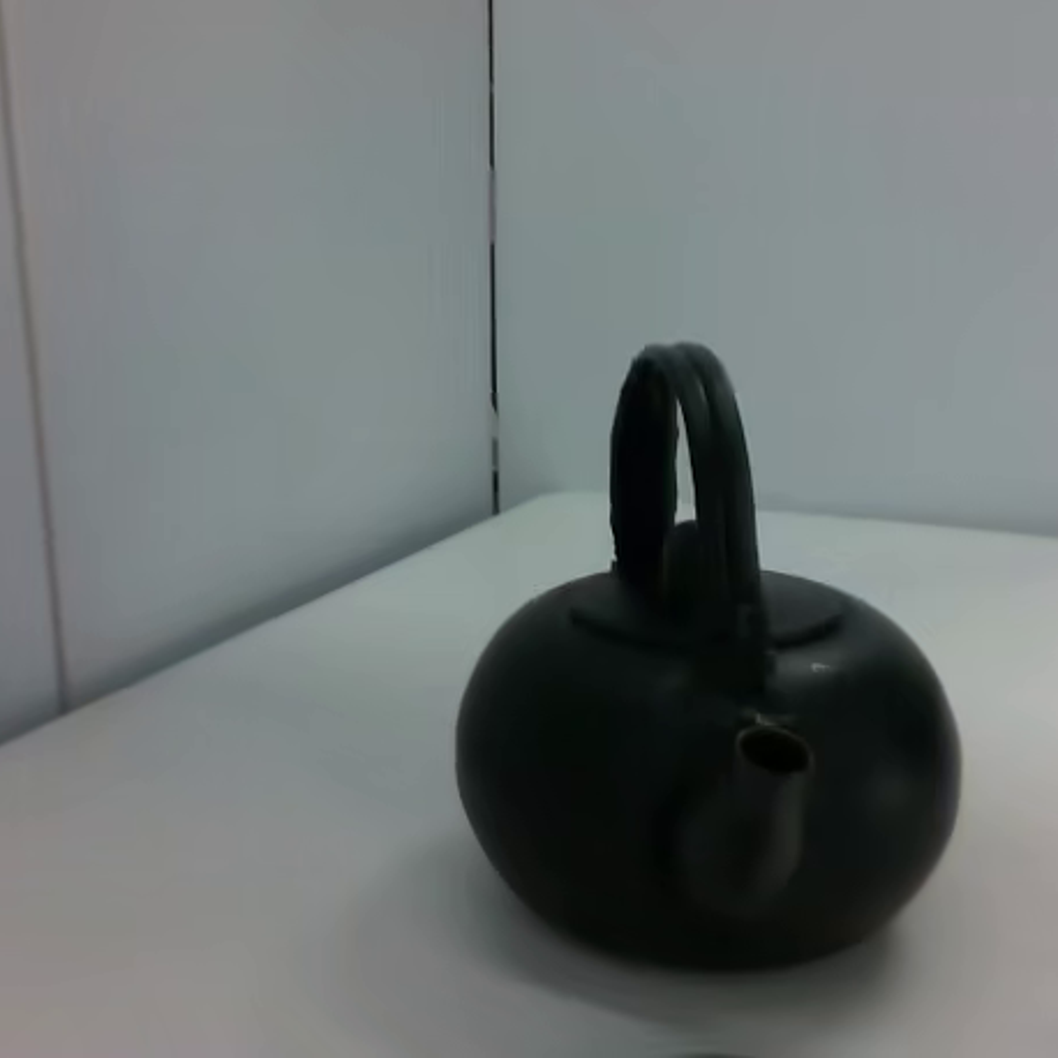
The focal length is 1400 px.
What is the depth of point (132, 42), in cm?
58.1
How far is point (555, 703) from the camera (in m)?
0.351
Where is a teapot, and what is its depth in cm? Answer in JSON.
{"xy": [714, 786], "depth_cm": 31.5}
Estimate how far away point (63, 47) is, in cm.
54.9
